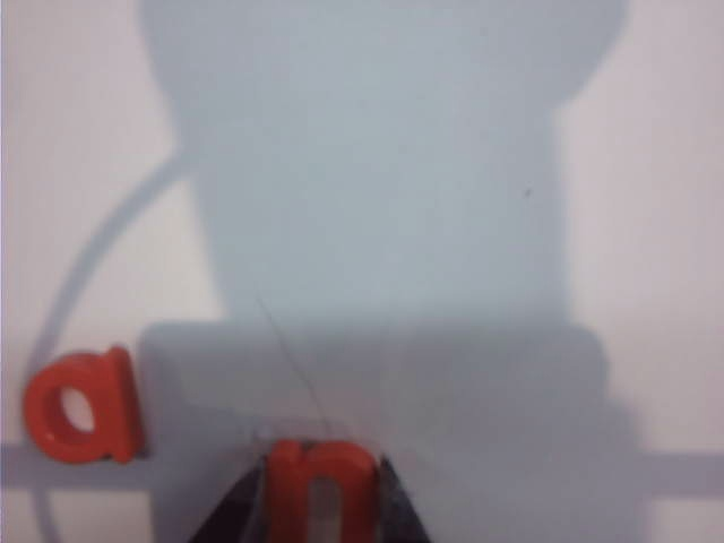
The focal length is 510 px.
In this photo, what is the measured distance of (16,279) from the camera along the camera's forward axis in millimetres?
101

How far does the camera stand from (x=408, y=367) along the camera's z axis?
10.4 centimetres

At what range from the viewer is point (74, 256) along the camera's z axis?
0.10 meters

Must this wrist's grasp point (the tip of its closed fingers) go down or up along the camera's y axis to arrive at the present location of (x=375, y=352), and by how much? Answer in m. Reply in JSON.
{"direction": "up", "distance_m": 0.021}

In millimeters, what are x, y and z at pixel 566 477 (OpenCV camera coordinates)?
(42, 44, 109)

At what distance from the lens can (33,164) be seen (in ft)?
0.31

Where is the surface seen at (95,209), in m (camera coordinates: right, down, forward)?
(-0.051, -0.011, 0.097)

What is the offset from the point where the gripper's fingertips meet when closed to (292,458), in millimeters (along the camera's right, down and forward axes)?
(-6, -1, 2)

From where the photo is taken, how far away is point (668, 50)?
0.09 metres

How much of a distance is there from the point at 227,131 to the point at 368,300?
0.134 ft

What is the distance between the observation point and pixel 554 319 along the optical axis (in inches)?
3.99

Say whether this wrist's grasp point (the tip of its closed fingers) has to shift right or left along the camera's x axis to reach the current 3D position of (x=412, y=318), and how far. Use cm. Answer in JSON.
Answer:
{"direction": "right", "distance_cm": 1.8}

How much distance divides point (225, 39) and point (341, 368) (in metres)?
0.07

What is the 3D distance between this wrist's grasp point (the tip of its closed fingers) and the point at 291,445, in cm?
0.9

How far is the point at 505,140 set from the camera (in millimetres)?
94

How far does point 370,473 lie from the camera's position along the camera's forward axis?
98 mm

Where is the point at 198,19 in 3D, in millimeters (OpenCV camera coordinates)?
(-29, -43, 89)

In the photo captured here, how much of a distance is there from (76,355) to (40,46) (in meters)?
0.06

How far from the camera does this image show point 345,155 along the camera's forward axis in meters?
0.09

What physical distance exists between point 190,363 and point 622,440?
9.0 cm

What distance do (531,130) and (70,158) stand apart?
84mm
